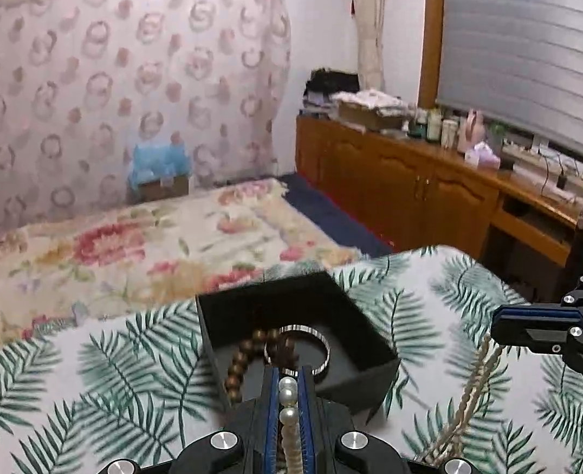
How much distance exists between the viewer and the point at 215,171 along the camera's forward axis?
213.6cm

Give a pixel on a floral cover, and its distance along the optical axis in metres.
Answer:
(137, 249), 1.004 metres

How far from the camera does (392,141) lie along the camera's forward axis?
1628 millimetres

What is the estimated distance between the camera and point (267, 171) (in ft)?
7.547

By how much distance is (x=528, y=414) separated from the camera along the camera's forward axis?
22.6 centimetres

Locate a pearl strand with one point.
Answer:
[479,385]

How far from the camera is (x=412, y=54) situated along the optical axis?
1807 millimetres

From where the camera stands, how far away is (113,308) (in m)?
0.731

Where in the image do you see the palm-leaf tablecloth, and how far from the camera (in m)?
[72, 412], 0.211 m

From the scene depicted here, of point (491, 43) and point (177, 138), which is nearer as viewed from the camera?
point (491, 43)

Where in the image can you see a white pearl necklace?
(287, 415)

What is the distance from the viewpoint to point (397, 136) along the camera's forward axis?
1.684m

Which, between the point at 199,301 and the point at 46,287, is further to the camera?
the point at 46,287

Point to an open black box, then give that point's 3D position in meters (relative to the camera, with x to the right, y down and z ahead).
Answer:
(348, 334), at (0.052, 0.087, 0.290)

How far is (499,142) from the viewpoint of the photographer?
1424 millimetres

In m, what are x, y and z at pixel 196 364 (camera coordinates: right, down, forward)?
(-0.086, 0.113, 0.277)

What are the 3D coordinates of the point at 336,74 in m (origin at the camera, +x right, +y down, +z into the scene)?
(0.300, -1.114, 2.057)

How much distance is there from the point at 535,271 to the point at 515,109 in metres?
0.848

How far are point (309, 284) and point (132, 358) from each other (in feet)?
0.607

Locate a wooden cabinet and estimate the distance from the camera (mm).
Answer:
[429, 197], 1476 mm

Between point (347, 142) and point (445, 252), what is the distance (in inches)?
60.87

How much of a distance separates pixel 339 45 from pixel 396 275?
2.274m

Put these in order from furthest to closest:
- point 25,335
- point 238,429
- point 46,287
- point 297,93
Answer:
1. point 297,93
2. point 46,287
3. point 25,335
4. point 238,429
